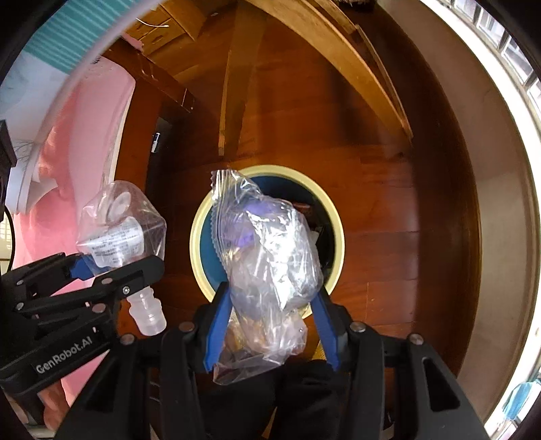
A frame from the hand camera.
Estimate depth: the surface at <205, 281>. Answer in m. Depth: 0.318 meters.
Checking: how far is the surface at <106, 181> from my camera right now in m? I'd say 0.363 meters.
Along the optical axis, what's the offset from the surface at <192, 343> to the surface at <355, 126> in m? Around 0.428 meters deeper.
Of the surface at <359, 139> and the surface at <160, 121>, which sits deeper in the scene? The surface at <160, 121> is further away.
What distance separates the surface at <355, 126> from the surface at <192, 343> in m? The distance is about 0.612 meters.
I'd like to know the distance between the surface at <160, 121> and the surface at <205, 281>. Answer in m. approx 0.785 meters
